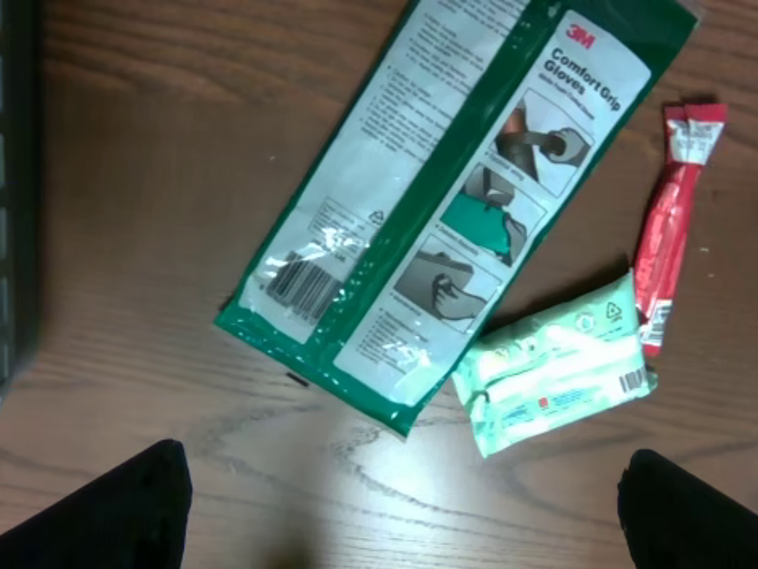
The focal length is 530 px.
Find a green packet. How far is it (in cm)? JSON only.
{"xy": [508, 86], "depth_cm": 28.4}
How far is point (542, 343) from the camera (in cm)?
31.4
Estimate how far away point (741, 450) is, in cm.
36.2
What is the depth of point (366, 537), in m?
0.366
